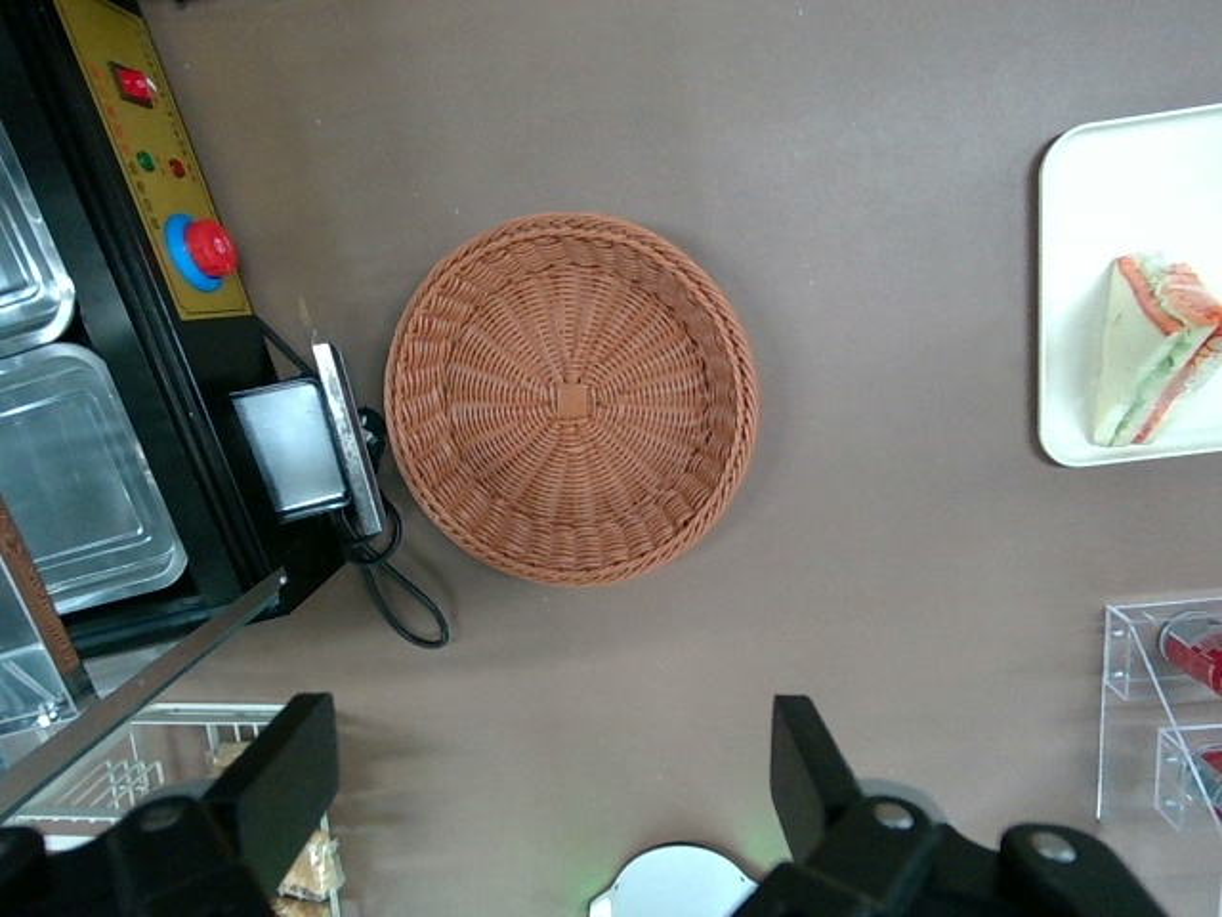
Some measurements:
Question: Quick check: the basket located at x=568, y=398 wider than 700 mm?
Answer: no

Question: From where this photo was taken, how far away is the basket located at x=568, y=398 in millimeters?
Answer: That's 609 mm.

Question: What distance separates the tray located at x=1072, y=289 from the camera in millimeters?
Answer: It's about 580 mm away.

Question: Distance, the tray located at x=1072, y=289 to the basket located at x=568, y=398 in millimeters?
Answer: Straight line: 409 mm.

